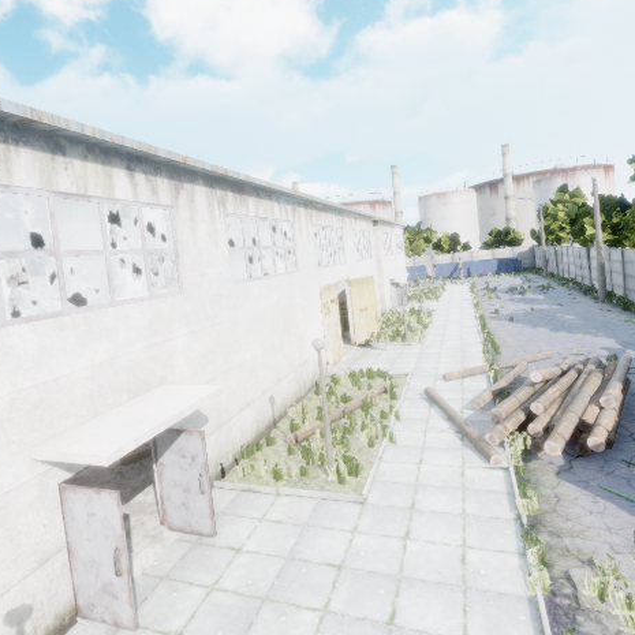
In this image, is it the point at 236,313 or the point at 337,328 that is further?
the point at 337,328

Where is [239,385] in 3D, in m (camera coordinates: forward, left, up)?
(12.61, 2.28, -1.92)

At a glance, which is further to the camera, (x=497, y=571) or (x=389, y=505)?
(x=389, y=505)

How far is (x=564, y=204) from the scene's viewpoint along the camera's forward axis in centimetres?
5678

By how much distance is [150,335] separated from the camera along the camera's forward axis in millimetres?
9036

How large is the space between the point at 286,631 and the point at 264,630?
13.1 inches

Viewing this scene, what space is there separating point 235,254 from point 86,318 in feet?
101

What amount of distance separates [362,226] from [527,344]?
511 inches

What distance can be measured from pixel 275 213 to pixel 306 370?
254 inches

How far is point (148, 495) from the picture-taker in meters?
10.8

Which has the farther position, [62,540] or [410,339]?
[410,339]

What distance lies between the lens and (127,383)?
27.4ft

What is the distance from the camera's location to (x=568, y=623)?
669cm

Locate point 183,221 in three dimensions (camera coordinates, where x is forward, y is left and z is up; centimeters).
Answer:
(1029, 328, 235)

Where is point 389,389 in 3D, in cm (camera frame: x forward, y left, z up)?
(1649, -258, -258)

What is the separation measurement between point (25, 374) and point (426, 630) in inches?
272

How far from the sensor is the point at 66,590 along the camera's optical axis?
697 cm

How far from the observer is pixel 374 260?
33.7 meters

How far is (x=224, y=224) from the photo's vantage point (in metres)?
12.2

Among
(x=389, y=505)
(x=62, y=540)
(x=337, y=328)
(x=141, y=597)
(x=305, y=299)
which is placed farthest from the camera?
(x=337, y=328)

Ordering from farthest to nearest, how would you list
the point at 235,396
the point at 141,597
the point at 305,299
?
1. the point at 305,299
2. the point at 235,396
3. the point at 141,597

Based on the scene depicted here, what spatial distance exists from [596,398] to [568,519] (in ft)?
17.2

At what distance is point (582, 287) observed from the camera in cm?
3999
